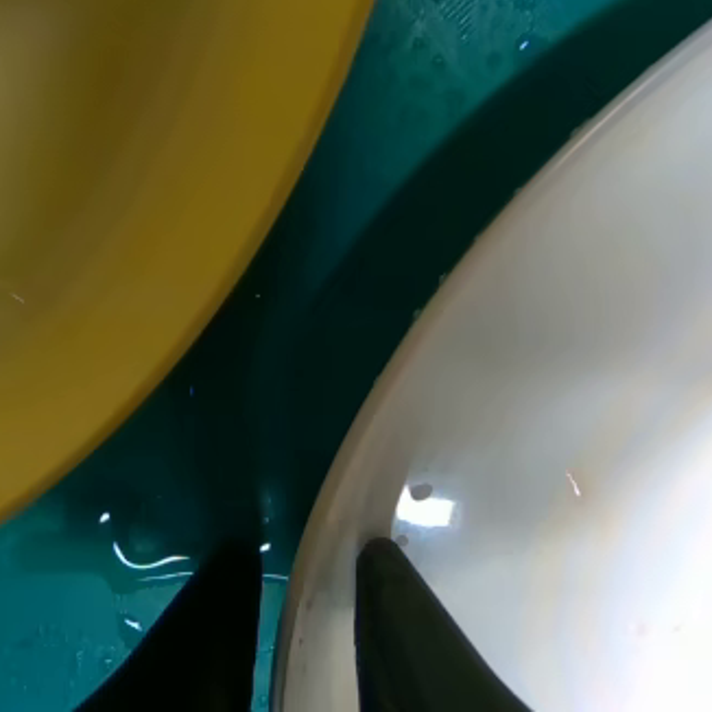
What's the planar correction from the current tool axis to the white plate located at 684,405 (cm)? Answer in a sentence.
The in-plane displacement from the gripper axis to the white plate located at 684,405 amounts to 5.2 cm right and 2.0 cm up.
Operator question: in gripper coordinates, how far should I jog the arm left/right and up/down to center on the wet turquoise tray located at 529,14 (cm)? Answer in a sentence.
To center the wet turquoise tray located at 529,14 on the tool axis, the gripper moves 2.5 cm right and 6.8 cm up.
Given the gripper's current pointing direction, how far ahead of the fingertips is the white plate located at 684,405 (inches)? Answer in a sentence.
The remaining forward travel before the fingers are even with the white plate located at 684,405 is 0.4 in.
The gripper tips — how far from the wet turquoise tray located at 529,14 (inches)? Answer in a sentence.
Measured from the fingertips, the wet turquoise tray located at 529,14 is 2.9 in away.
